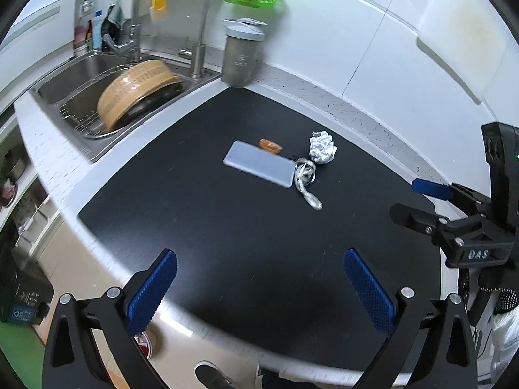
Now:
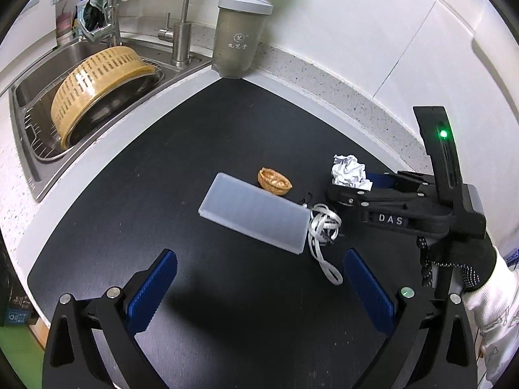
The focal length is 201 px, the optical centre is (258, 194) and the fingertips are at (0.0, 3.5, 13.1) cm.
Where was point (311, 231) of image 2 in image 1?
[296, 175]
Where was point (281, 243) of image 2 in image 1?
[276, 180]
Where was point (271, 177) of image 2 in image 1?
[268, 143]
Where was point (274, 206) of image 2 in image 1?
[271, 159]
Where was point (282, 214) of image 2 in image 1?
[276, 164]
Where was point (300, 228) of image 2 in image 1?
[289, 172]
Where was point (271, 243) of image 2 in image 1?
[269, 180]
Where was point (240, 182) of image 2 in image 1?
[249, 145]
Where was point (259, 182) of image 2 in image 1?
[260, 145]
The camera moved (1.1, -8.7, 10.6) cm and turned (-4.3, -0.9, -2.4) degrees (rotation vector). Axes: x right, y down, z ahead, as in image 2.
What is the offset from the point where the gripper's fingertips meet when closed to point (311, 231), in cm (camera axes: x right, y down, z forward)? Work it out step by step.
In image 1: (296, 175)
Lens distortion: small
Without the rotation = (296, 175) rotated by (4.3, 0.9, 2.4) degrees = (301, 161)
Disparity in y = 161 - 231 = -70 px
Pixels from centre = 161 - 194 = -33 px
Depth = (focal length * move down - pixels from centre * move ahead) / disparity = (201 * (-8.7) - (-33) * 10.6) / (-70) = (-1748.7 - (-349.8)) / (-70) = -1398.9 / (-70) = 20.0 cm
Right of the camera: about 5.5 cm
Down from the camera: about 3.9 cm
Offset = (right, down, depth) - fingertips = (5.5, 3.9, 20.0) - (0.0, 3.5, 13.1) = (5.5, 0.4, 6.9) cm
Between the fingers? no
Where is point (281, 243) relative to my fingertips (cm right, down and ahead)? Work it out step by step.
In image 1: (276, 180)
Lens distortion: small
Without the rotation = (276, 180) rotated by (4.3, 0.9, 2.4) degrees = (280, 166)
Disparity in y = 166 - 243 = -77 px
Pixels from centre = 166 - 194 = -28 px
Depth = (focal length * move down - pixels from centre * move ahead) / disparity = (201 * (-8.7) - (-28) * 10.6) / (-77) = (-1748.7 - (-296.8)) / (-77) = -1451.9 / (-77) = 18.9 cm
Right of the camera = (x - centre x) * depth / focal length = (281 - 258) * 18.9 / 201 = 2.2 cm
Down from the camera = (y - centre y) * depth / focal length = (243 - 194) * 18.9 / 201 = 4.6 cm
Offset = (right, down, depth) - fingertips = (2.2, 4.6, 18.9) - (0.0, 3.5, 13.1) = (2.2, 1.1, 5.8) cm
Between the fingers? no
